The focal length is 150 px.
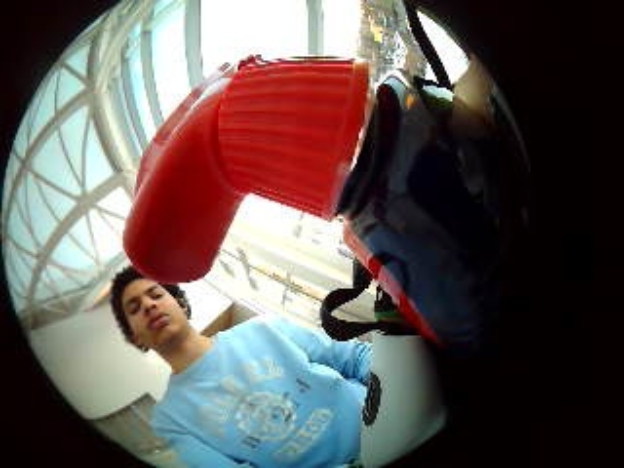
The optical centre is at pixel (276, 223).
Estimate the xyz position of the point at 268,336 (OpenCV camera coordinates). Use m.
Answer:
(-0.021, 0.276, 0.315)

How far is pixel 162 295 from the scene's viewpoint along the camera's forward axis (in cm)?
30.7

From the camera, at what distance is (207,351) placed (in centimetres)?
27.7

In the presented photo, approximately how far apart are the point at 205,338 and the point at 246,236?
1.064 m

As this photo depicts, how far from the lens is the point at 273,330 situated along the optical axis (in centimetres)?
33.0

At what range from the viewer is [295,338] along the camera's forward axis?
324 millimetres

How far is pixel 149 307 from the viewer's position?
0.254 m

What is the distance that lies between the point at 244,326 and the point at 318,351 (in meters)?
0.205

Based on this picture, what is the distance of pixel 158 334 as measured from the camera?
0.234 meters

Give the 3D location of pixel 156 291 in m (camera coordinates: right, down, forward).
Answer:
(-0.307, 0.174, 0.300)

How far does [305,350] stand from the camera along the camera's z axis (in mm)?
293

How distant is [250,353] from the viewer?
0.897 ft

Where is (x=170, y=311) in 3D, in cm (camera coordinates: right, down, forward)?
(-26.2, 21.6, 28.9)

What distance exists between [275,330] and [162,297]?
302mm

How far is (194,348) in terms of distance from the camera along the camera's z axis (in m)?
0.271

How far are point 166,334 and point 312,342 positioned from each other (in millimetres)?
354
